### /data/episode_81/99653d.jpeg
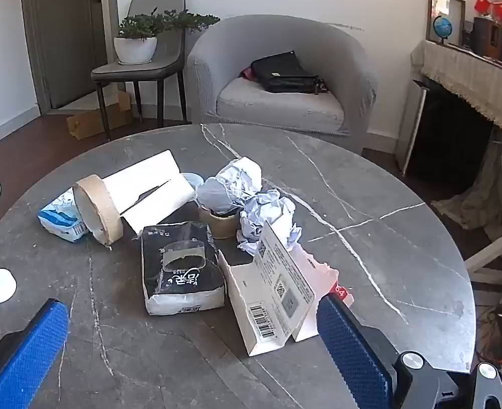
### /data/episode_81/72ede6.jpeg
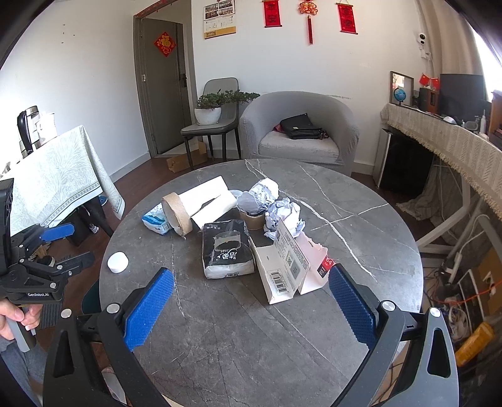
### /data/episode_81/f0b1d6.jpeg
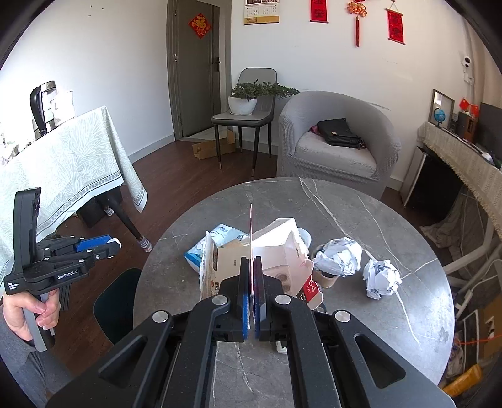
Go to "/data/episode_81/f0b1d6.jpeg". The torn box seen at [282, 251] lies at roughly 5.7 inches from the camera.
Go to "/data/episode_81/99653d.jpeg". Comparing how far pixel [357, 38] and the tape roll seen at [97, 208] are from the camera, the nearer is the tape roll seen at [97, 208].
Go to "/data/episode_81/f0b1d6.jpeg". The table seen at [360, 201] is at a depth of 13.8 inches.
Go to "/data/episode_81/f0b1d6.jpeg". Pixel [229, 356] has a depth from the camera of 5.9 inches.
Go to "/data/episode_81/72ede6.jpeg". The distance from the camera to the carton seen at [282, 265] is 7.9 inches.
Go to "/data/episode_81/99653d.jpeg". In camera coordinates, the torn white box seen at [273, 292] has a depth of 8.0 inches.
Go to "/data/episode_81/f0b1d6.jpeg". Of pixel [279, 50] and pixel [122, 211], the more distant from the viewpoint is pixel [279, 50].
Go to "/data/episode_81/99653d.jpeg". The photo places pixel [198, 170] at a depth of 14.0 inches.
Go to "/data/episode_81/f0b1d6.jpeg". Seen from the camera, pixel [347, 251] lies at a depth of 7.3 inches.
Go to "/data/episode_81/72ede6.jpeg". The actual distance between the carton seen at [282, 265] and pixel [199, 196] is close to 5.6 inches.
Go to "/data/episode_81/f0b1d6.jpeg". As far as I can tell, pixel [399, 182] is 51.7 inches from the camera.
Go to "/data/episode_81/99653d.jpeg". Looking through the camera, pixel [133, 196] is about 9.6 inches away.
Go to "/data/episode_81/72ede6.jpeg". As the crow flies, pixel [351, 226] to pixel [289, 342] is 7.3 inches.
